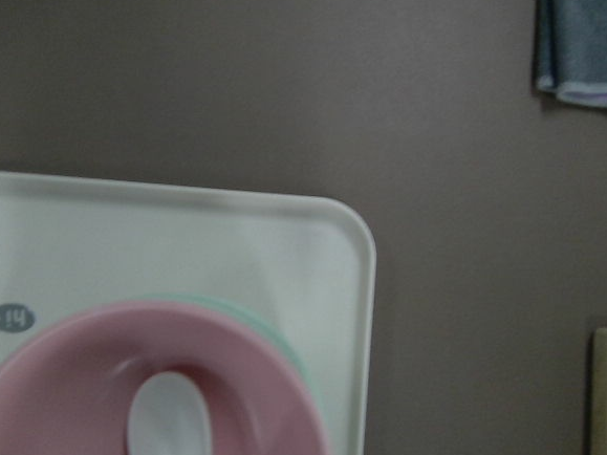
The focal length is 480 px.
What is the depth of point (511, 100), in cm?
30.6
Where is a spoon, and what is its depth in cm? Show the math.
Position in the image: (170, 423)
Edges: (127, 433), (210, 433)
Size in the image = 210 - 127 = 83 px
True size ≈ 3.9 cm
Depth = focal length × true size / size in the image = 480 × 3.9 / 83 = 22.6 cm
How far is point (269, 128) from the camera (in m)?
0.293
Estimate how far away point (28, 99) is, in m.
0.287
